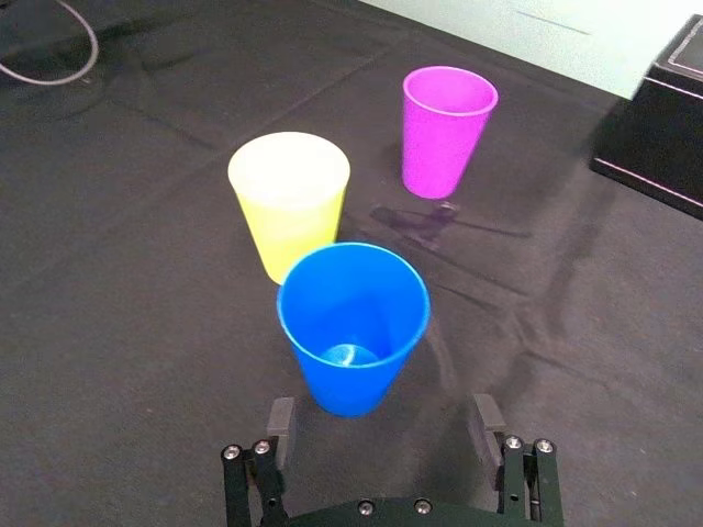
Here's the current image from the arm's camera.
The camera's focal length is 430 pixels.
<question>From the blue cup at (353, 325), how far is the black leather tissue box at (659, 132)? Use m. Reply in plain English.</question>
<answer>Straight-line distance, the blue cup at (353, 325) to the black leather tissue box at (659, 132): 0.284 meters.</answer>
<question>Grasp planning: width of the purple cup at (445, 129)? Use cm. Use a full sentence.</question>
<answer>The real width of the purple cup at (445, 129) is roughly 5.7 centimeters.</answer>
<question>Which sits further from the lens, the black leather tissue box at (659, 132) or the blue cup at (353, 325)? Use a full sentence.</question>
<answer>Of the blue cup at (353, 325) and the black leather tissue box at (659, 132), the more remote from the camera is the black leather tissue box.</answer>
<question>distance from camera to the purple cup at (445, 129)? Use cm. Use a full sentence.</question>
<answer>The camera sees the purple cup at (445, 129) at a depth of 28.6 centimeters.</answer>
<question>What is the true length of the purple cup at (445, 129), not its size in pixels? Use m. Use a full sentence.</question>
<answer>Judging from the image, the purple cup at (445, 129) is about 0.093 meters long.</answer>
